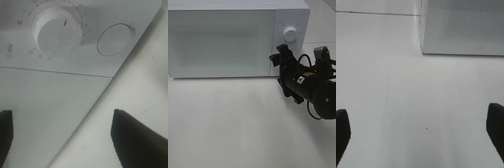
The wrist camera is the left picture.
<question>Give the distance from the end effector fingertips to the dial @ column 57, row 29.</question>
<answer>Approx. 0.066 m.</answer>
